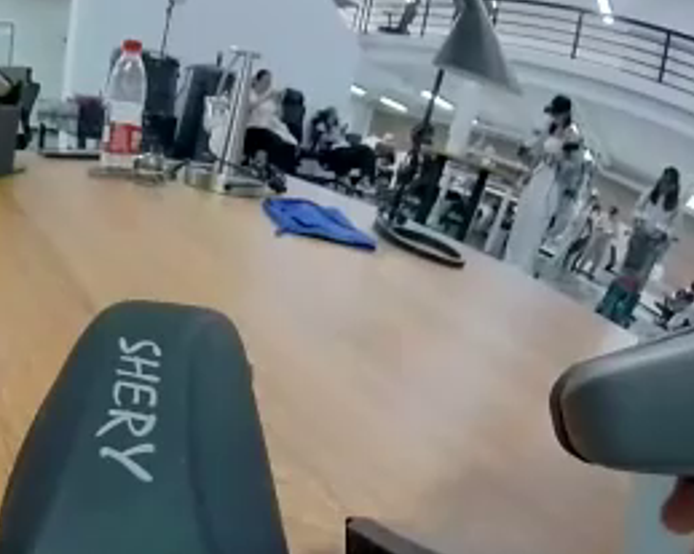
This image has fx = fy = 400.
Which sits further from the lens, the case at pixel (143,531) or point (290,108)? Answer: point (290,108)
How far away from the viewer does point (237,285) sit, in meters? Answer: about 0.318 meters
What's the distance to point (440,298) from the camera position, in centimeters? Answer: about 48.1 centimeters
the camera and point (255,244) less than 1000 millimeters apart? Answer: yes
